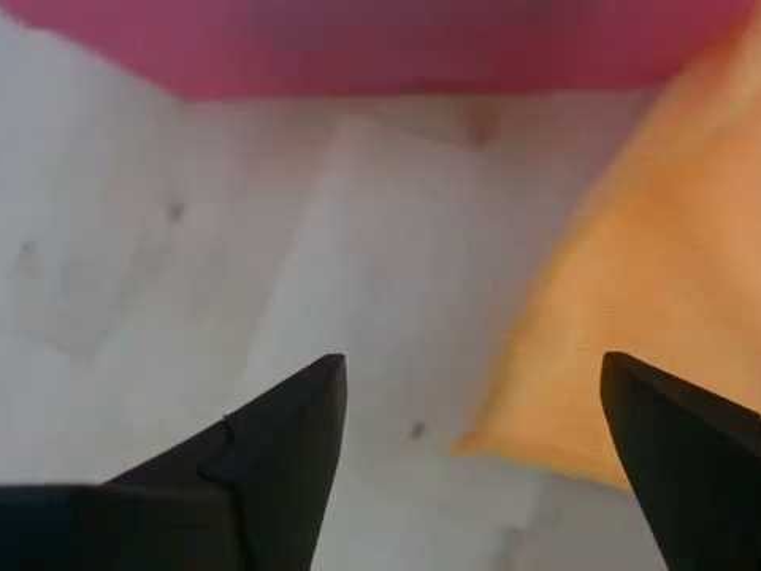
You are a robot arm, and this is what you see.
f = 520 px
[request] So is the orange towel at (739, 270) left of the fingers, or right of them?
A. left
B. right
[reply] B.
[request] Along the gripper's pointing direction, would the orange towel at (739, 270) lie beyond a 0.091 metres advance?
A. Yes
B. No
[reply] B.
